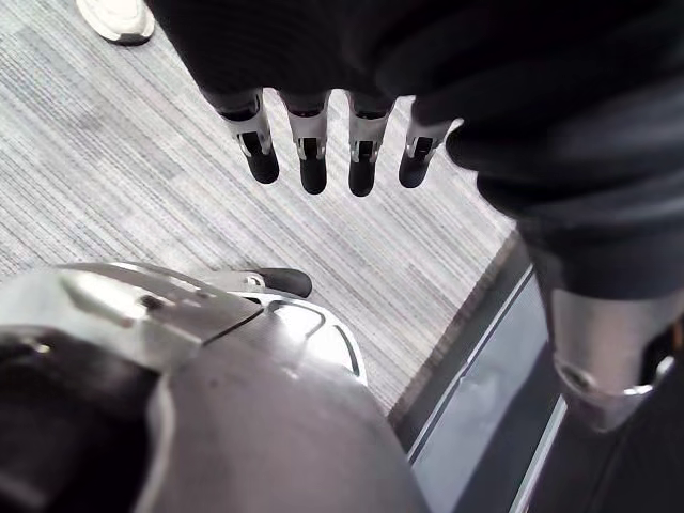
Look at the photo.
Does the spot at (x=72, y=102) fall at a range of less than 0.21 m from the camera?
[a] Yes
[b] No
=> b
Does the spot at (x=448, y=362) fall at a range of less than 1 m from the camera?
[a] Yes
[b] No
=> a
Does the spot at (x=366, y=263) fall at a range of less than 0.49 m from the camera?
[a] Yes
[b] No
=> b
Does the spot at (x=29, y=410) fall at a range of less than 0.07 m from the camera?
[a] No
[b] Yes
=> a
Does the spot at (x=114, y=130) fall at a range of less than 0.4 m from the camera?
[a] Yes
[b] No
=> b
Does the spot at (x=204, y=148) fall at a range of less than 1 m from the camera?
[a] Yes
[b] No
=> a
